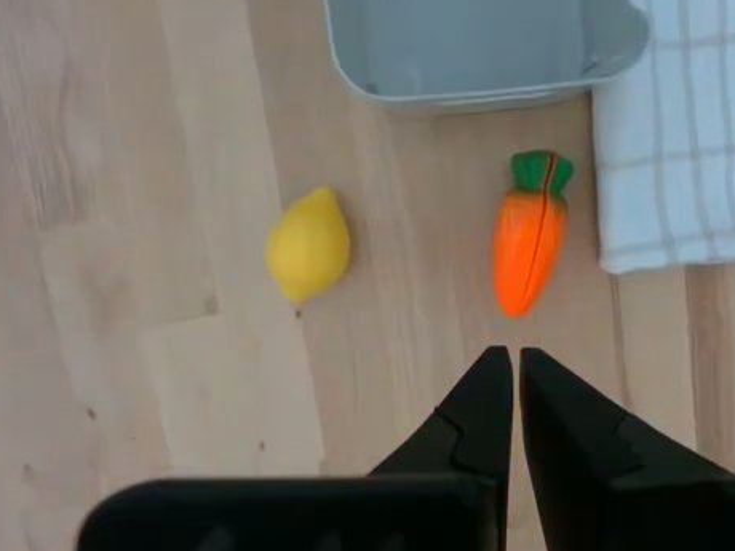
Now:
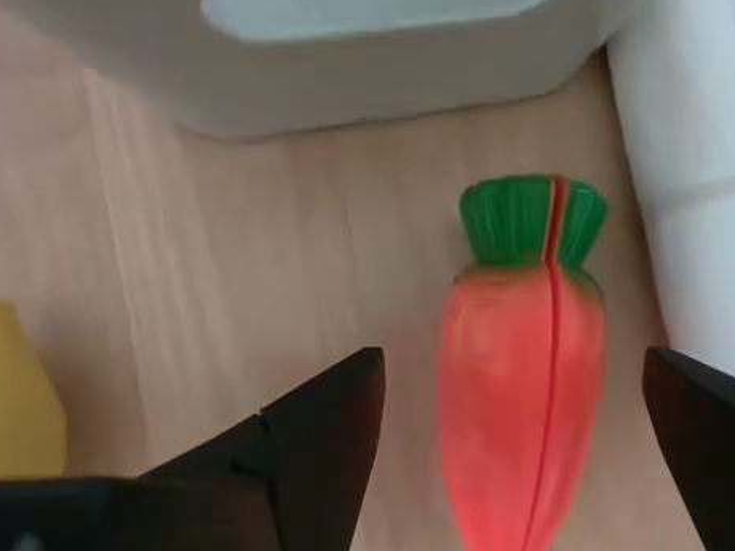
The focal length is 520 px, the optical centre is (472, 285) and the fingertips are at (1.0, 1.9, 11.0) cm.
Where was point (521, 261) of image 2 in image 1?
[534, 190]
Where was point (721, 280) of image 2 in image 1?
[623, 204]
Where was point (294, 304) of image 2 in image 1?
[434, 196]
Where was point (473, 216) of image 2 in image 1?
[515, 168]
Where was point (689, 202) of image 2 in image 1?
[613, 168]
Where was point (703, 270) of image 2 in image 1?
[615, 199]
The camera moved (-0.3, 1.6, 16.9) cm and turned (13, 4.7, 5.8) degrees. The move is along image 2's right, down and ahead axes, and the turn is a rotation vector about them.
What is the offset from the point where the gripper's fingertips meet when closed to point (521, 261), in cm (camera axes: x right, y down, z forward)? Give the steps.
Match in image 1: (534, 190)
Lens distortion: small
With the camera's turn undone = (534, 190) rotated by (-13, -4.7, -5.8) degrees = (487, 306)
Shift in y = 306 - 261 = 45 px
Pixels from centre = 306 - 285 = 21 px
Depth = (focal length * move down - pixels from centre * move ahead) / shift = (520 * 1.6 - 21 * 16.9) / 45 = (832 - 354.9) / 45 = 477.1 / 45 = 10.6 cm
Right of the camera = (x - centre x) * depth / focal length = (521 - 472) * 10.6 / 520 = 1.0 cm
Down from the camera = (y - centre y) * depth / focal length = (261 - 285) * 10.6 / 520 = -0.5 cm
Offset = (right, down, depth) - fingertips = (1.0, -0.5, 10.6) - (1.0, 1.9, 11.0) = (0.0, -2.4, -0.4) cm
Between the fingers? no
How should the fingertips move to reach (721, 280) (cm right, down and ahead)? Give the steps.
Match in image 1: (623, 204)
Lens distortion: small
With the camera's turn undone = (623, 204) rotated by (-13, -4.7, -5.8) degrees = (573, 311)
Shift in x = 573 - 721 = -148 px
Pixels from centre = 573 - 472 = 101 px
Depth = (focal length * move right - pixels from centre * move ahead) / shift = (520 * (-0.3) - 101 * 16.9) / (-148) = (-156 - 1706.9) / (-148) = -1862.9 / (-148) = 12.6 cm
Right of the camera = (x - centre x) * depth / focal length = (721 - 472) * 12.6 / 520 = 6.0 cm
Down from the camera = (y - centre y) * depth / focal length = (280 - 285) * 12.6 / 520 = -0.1 cm
Offset = (right, down, depth) - fingertips = (6.0, -0.1, 12.6) - (1.0, 1.9, 11.0) = (5.0, -2.0, 1.6) cm
Between the fingers? no
